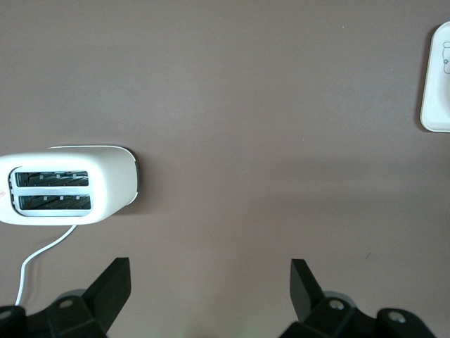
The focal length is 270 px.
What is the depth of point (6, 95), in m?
0.600
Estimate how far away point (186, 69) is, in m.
0.583
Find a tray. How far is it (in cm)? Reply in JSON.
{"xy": [437, 77], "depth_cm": 56.4}
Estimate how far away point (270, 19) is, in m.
0.563
